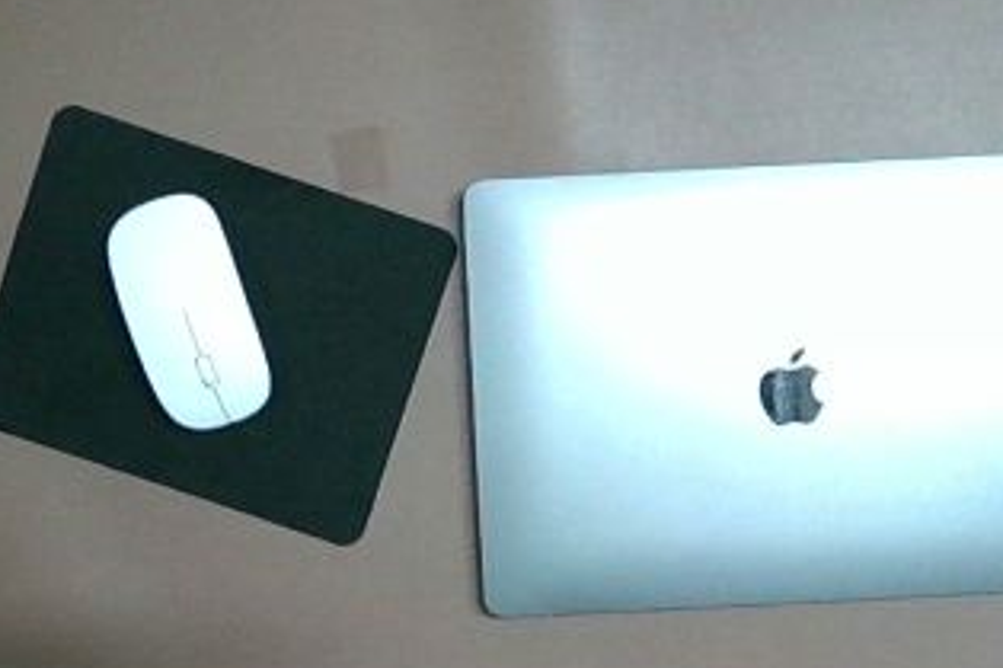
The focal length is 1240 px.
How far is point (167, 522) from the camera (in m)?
0.615
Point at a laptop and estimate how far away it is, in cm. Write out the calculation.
Location: (765, 381)
Edge pixels: (777, 166), (797, 600)
Apparent span = √((797 - 777)² + (600 - 166)²) = 434 px
Physical span ≈ 21.0 cm
Depth = focal length · physical span / apparent span = 1240 · 21.0 / 434 = 60.0 cm
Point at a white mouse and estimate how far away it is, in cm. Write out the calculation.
Location: (177, 282)
Edge pixels: (150, 201), (223, 422)
Apparent span = √((223 - 150)² + (422 - 201)²) = 233 px
Physical span ≈ 11.1 cm
Depth = focal length · physical span / apparent span = 1240 · 11.1 / 233 = 59.1 cm
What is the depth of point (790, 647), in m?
0.614
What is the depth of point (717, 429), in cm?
59.9
